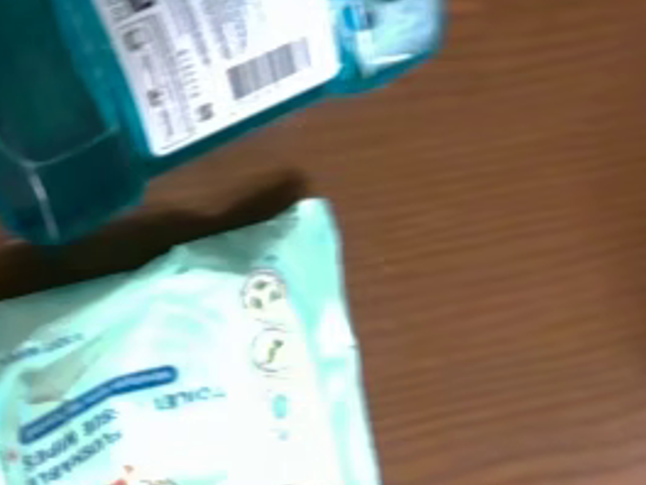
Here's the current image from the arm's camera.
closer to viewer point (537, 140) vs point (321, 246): point (321, 246)
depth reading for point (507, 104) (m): 0.281
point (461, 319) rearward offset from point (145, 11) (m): 0.096
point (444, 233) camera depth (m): 0.271
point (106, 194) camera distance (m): 0.181
